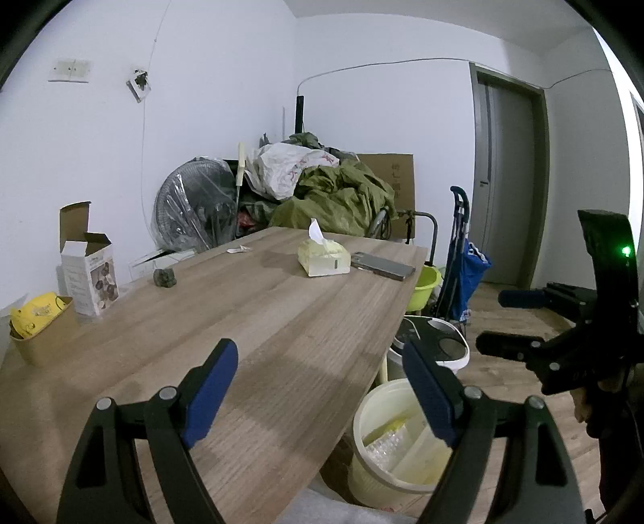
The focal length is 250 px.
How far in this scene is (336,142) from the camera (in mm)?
1956

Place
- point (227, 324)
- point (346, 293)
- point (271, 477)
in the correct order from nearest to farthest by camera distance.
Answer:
point (271, 477) < point (227, 324) < point (346, 293)

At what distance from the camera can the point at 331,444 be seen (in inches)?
7.34

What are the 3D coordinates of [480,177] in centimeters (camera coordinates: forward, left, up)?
(189.1, -157.5, 94.1)

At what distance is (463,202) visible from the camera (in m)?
1.140

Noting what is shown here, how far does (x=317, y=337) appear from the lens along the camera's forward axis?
339 millimetres

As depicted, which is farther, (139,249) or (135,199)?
(139,249)

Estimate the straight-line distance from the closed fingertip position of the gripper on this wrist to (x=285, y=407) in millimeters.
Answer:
143

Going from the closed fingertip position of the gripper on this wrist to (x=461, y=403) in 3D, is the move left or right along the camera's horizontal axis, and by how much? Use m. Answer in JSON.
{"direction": "right", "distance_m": 0.050}

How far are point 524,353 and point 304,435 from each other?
19.6 centimetres

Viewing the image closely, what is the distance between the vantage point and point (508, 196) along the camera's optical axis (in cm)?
186.1

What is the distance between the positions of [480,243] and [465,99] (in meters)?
1.432

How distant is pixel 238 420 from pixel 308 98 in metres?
2.395

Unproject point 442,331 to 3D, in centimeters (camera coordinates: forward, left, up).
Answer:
(97.7, -54.7, -24.8)

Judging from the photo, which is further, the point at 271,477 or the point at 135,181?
the point at 135,181

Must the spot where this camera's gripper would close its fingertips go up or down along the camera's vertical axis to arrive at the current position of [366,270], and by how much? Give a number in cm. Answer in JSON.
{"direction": "up", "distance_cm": 4.5}

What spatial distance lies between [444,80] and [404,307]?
2273 millimetres

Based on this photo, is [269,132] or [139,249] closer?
[139,249]

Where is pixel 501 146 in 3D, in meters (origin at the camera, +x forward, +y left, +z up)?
(1.704, -1.821, 1.276)

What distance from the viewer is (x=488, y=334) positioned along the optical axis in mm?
145

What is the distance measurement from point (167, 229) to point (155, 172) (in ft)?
0.747

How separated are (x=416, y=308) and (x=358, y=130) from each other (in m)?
1.566

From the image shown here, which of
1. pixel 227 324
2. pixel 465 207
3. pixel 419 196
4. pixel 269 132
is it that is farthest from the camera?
pixel 419 196

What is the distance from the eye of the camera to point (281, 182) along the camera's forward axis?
1.040m

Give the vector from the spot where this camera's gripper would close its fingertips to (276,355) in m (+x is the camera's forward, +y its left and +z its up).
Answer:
(0.172, 0.053, -0.068)

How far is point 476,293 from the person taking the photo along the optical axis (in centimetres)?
199.9

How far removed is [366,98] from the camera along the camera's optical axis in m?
1.724
